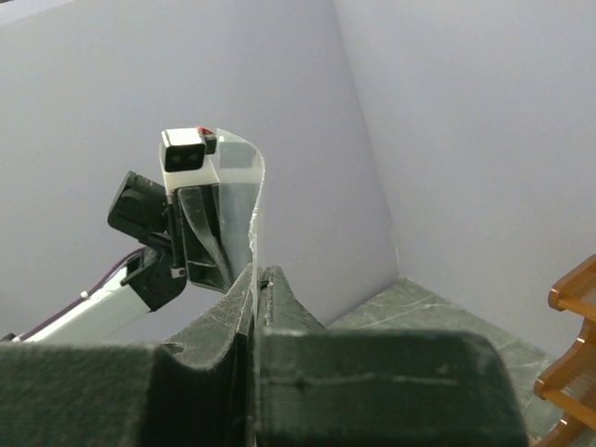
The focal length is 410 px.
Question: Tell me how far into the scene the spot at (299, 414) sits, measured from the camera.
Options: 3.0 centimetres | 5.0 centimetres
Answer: 3.0 centimetres

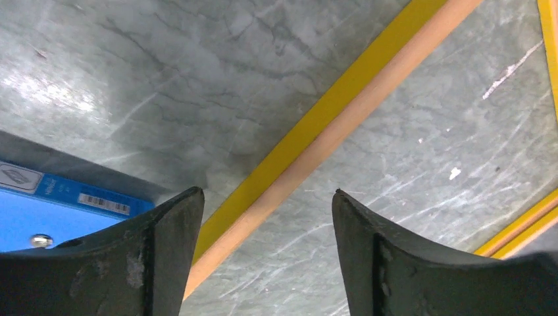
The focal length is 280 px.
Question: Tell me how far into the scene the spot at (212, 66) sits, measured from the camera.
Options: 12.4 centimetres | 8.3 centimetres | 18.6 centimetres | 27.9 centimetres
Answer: 12.4 centimetres

